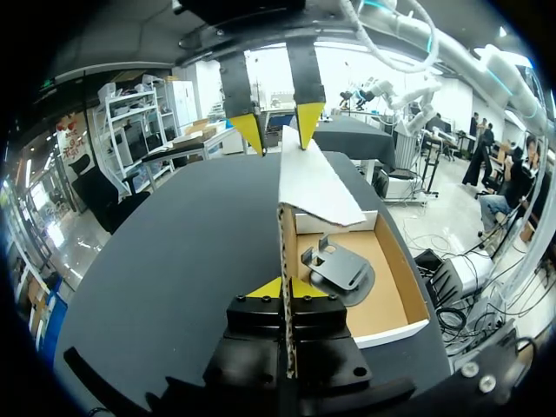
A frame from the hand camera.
The image puts the point at (x=297, y=148) at a depth of 0.14 m.
Along the camera's viewing axis, the point at (x=327, y=125) is 1.25 m out.
Measured from the camera, the closer of the point at (x=139, y=178) and the point at (x=183, y=221) is the point at (x=183, y=221).
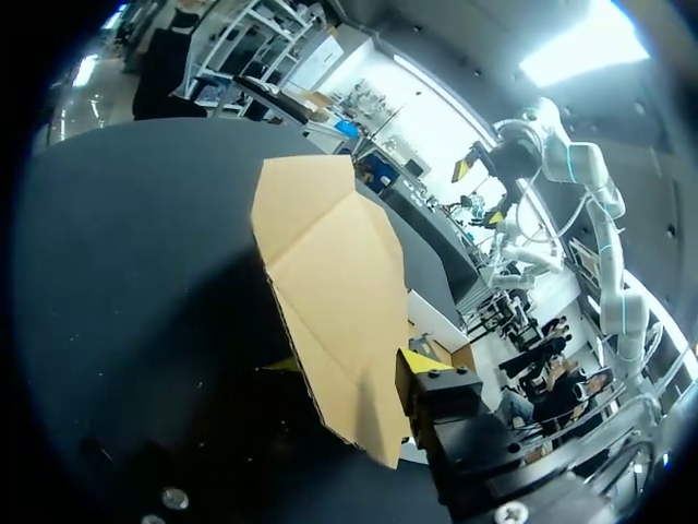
The image puts the point at (x=194, y=181) at a depth of 0.20 m.
Along the camera's viewing axis, the point at (x=236, y=277) is 0.17 m out.
Measured from the camera, the closer of the point at (x=327, y=304) and the point at (x=362, y=189) is the point at (x=327, y=304).
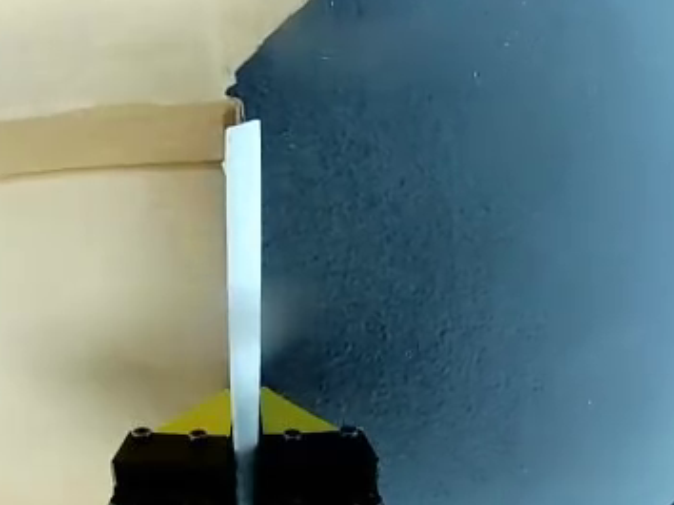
The image puts the point at (x=271, y=399) at a depth of 0.09 m.
Along the camera's viewing axis, the point at (x=52, y=176) is 0.08 m out.
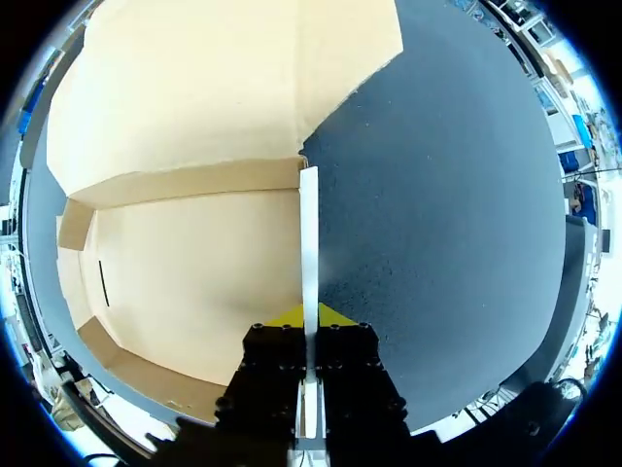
The image puts the point at (x=397, y=187) at a depth of 0.12 m.
Along the camera's viewing axis, the point at (x=367, y=202) is 0.12 m out.
